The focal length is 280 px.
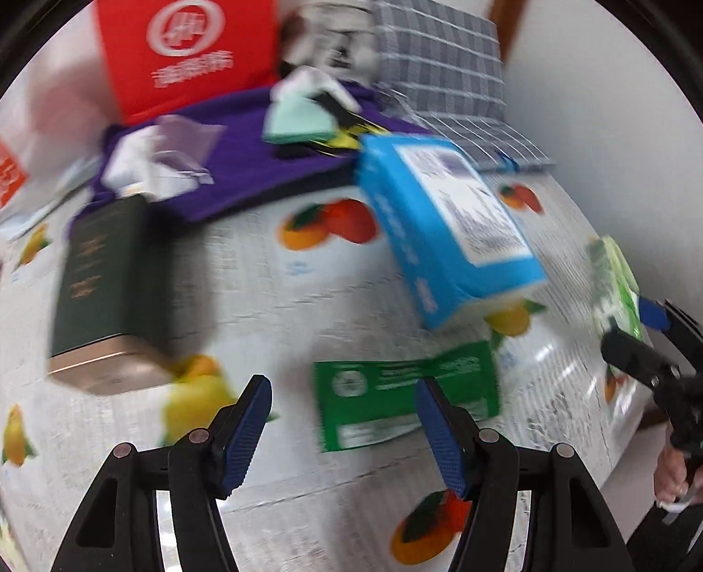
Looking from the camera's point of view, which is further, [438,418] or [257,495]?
[257,495]

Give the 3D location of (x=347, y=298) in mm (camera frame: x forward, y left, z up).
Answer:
(197, 3, -8)

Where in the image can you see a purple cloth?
[257,164]

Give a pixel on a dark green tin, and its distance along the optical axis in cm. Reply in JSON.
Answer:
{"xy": [106, 288], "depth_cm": 11.1}

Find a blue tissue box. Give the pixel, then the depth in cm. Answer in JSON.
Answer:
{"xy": [443, 220], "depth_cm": 16.6}

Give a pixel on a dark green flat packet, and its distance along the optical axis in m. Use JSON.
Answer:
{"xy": [403, 392], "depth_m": 0.163}

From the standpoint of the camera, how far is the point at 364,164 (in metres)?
0.220

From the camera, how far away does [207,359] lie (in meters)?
0.161

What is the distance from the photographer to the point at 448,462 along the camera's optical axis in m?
0.070

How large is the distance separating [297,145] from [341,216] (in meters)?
0.096

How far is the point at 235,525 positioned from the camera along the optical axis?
110 millimetres

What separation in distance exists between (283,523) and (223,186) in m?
0.238

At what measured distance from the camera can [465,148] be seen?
28.9cm

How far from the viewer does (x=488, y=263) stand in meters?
0.155

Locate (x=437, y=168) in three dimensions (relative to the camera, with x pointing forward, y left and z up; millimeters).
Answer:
(193, -65, 90)

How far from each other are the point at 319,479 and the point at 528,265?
191mm

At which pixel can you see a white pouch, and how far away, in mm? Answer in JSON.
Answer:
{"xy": [138, 161], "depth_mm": 204}

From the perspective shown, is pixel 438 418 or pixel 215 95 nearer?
pixel 438 418

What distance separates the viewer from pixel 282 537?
0.111 metres

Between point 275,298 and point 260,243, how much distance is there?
1.99 inches

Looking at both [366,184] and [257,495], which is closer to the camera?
[257,495]

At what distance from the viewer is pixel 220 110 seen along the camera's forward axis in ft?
0.952

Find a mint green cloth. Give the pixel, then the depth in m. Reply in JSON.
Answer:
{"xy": [300, 124], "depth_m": 0.247}
